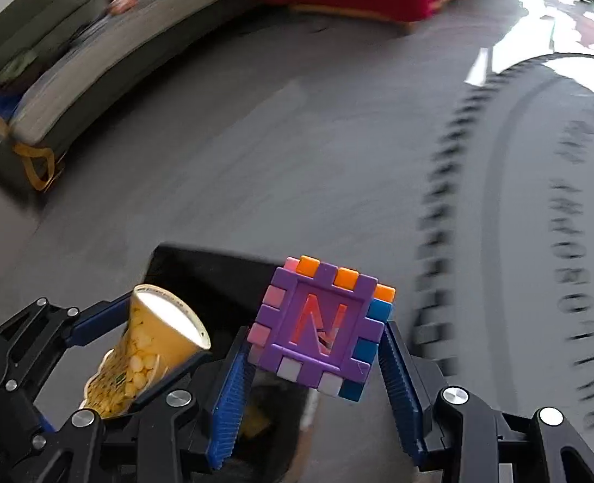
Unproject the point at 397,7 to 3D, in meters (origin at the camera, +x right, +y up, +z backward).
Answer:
(0.370, 0.907, -1.016)

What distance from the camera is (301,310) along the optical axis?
0.326 ft

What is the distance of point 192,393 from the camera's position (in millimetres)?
78

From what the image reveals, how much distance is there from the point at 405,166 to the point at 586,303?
67.3 centimetres

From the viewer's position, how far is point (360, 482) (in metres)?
0.474

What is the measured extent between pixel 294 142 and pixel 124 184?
642 millimetres

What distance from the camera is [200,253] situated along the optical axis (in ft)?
1.778

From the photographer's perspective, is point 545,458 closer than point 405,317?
Yes

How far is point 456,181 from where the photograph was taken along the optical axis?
258 millimetres

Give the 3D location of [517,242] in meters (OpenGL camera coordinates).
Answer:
(0.169, 0.001, -0.218)

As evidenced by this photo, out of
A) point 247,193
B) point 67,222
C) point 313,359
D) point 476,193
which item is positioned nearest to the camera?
point 313,359

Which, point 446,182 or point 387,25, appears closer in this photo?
point 446,182

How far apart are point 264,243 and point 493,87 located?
1.974ft

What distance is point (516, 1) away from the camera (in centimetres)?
123.5

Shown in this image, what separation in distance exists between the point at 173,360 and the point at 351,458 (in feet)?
1.676

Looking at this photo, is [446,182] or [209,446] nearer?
[209,446]

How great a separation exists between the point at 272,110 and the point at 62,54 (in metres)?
1.168

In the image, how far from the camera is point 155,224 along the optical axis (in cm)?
93.6

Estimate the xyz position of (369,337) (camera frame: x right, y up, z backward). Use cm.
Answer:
(2.1, -2.8, -9.4)

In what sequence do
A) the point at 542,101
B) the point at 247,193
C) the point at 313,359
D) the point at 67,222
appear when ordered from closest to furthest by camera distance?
1. the point at 313,359
2. the point at 542,101
3. the point at 247,193
4. the point at 67,222

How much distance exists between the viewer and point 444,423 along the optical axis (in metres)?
0.069

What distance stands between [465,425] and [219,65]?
1.598 m

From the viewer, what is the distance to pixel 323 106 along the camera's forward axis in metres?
1.003
